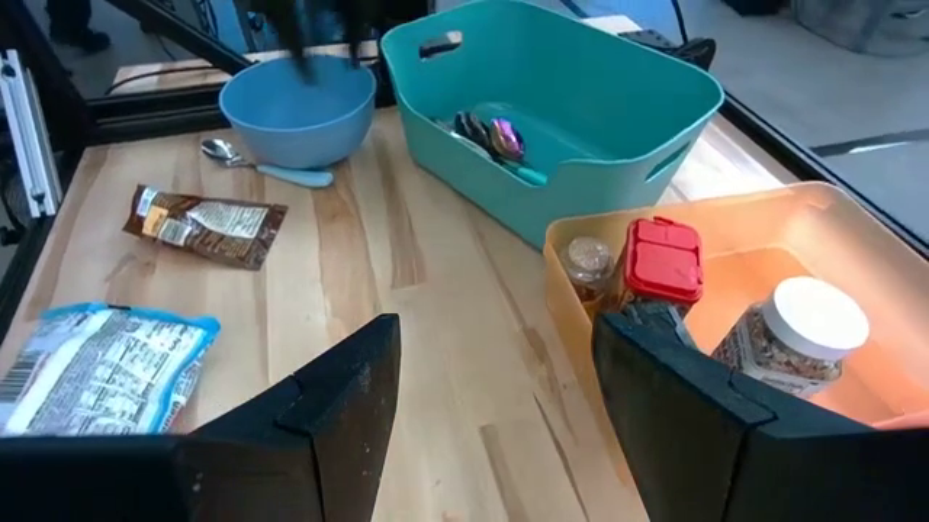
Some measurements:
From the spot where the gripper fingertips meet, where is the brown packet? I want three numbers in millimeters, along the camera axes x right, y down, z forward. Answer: (-221, -43, 308)
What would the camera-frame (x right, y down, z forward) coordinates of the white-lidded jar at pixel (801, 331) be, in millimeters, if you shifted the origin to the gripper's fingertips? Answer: (161, 19, 126)
